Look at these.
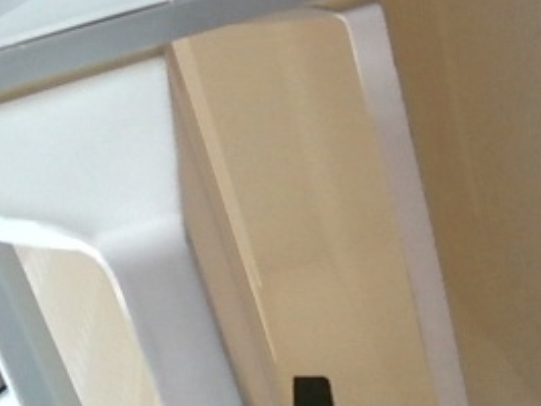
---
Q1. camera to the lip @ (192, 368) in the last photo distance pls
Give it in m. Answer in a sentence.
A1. It's roughly 0.124 meters from the lens.

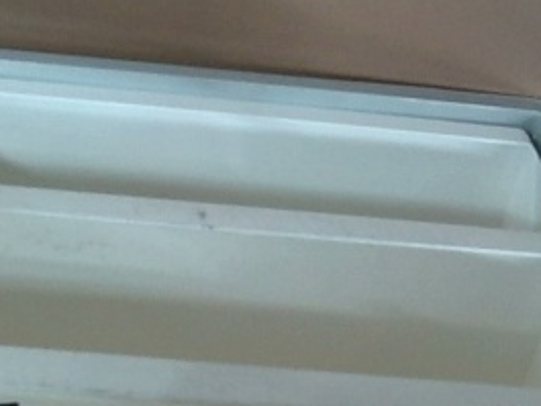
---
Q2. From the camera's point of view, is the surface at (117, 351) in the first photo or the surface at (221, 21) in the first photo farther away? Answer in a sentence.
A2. That would be the surface at (117, 351) in the first photo.

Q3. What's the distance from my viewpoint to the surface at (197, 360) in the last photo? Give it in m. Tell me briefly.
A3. Roughly 0.279 meters from the viewpoint.

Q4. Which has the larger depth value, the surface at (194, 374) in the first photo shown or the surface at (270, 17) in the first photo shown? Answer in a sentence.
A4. My answer is the surface at (270, 17) in the first photo shown.

